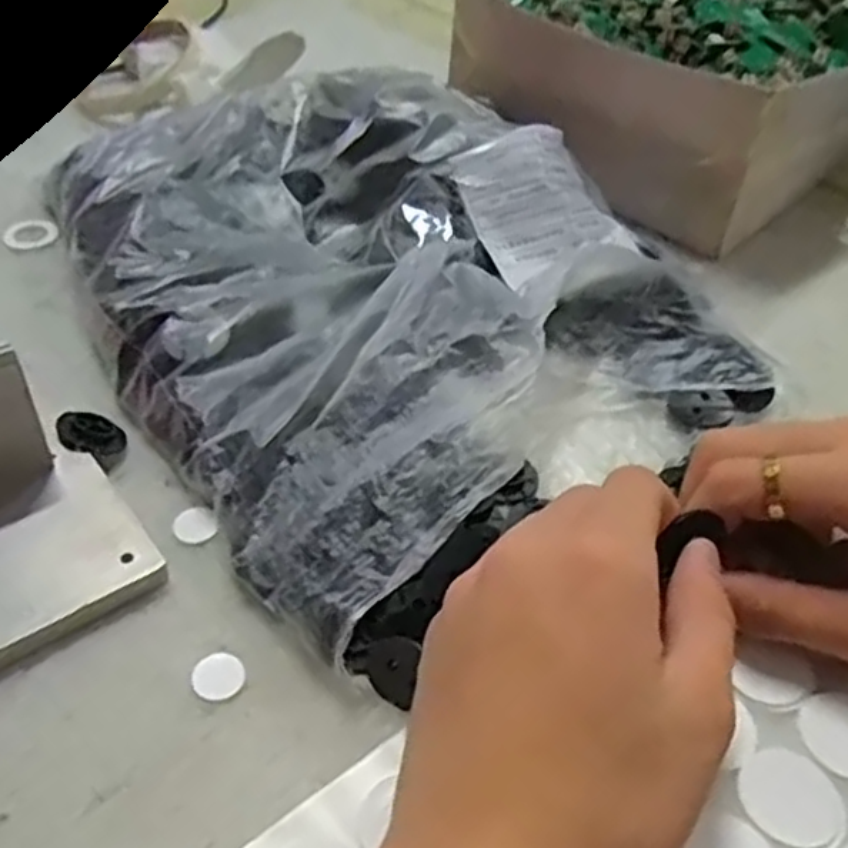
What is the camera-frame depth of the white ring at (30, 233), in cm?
44.9
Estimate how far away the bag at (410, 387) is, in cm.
39.6
